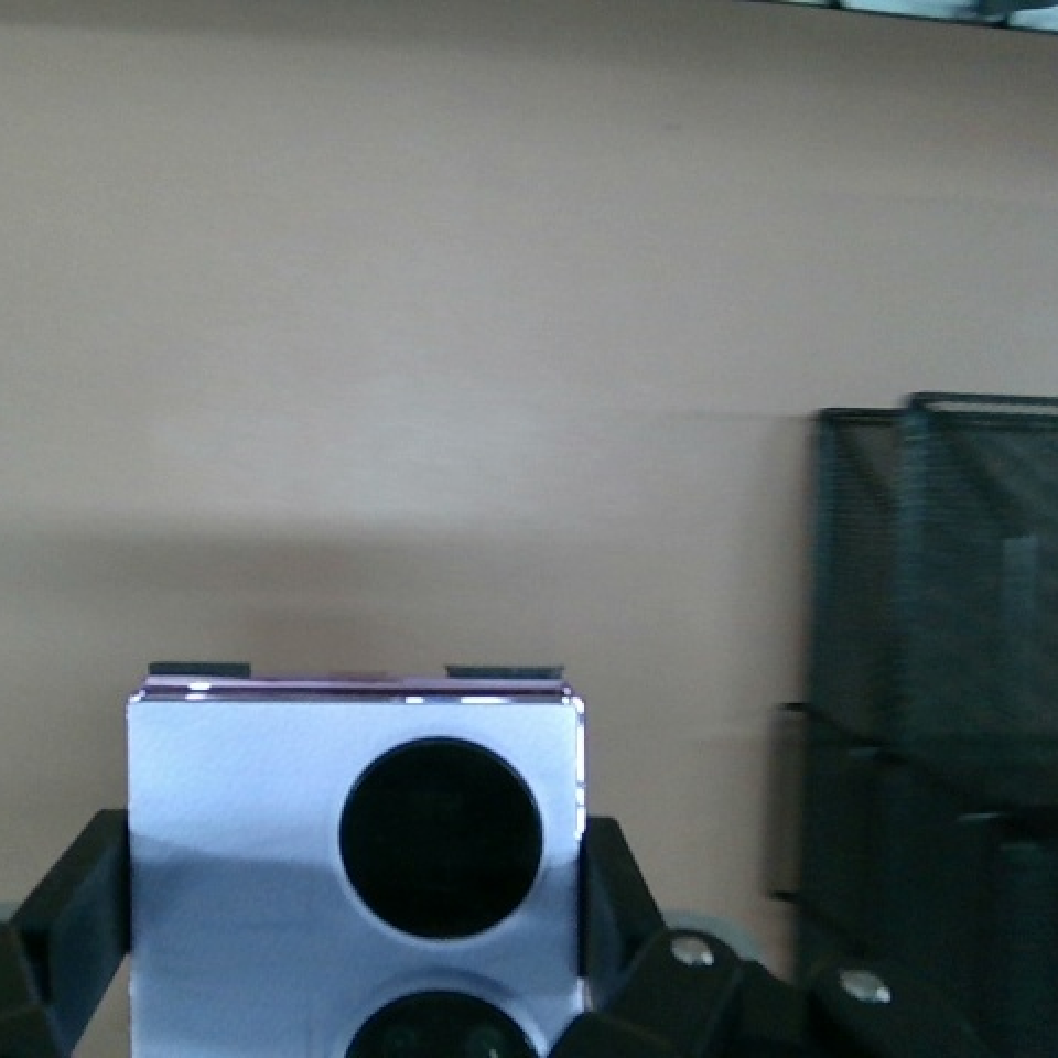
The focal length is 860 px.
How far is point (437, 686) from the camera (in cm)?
14.4
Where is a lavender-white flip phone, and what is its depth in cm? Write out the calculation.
Position in the image: (351, 862)
Opposite edges: (133, 861), (576, 861)
Size in pixels = 576 − 133 = 443 px
Physical size ≈ 7.2 cm
Distance = focal length × physical size ÷ size in pixels = 860 × 7.2 ÷ 443 = 14.0 cm
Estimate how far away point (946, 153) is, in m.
0.39
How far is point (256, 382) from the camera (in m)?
0.36
